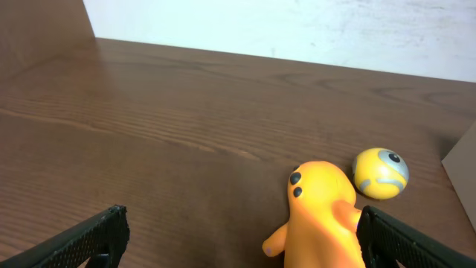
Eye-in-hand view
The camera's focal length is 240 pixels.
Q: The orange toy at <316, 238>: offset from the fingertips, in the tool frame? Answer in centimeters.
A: 6.1 centimeters to the right / 8.3 centimeters down / 6.2 centimeters forward
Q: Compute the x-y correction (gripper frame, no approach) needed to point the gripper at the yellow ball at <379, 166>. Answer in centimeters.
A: 14.9 centimeters to the right / 7.0 centimeters down
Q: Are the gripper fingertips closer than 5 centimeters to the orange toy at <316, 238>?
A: No
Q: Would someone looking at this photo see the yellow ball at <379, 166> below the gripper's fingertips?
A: No
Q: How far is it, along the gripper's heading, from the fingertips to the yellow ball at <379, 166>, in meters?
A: 0.143 meters
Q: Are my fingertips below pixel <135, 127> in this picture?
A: Yes
